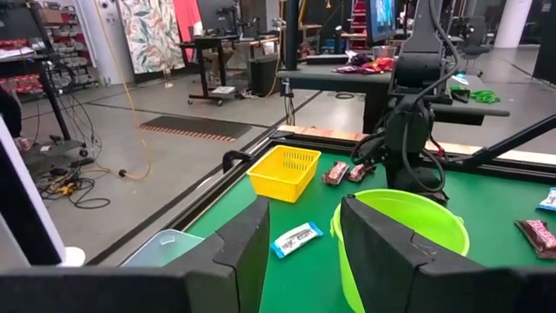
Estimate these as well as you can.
Is the lime-green bucket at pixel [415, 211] beyond where the jaws end up after a 40 cm advance along their pointing direction? no
At what distance from the camera does the yellow basket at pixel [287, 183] appear? In camera coordinates, the yellow basket has a depth of 53.6 cm.
Quick one: lateral offset from the jaws to the lime-green bucket? The off-center distance of the lime-green bucket from the gripper centerline is 17.2 cm to the right.
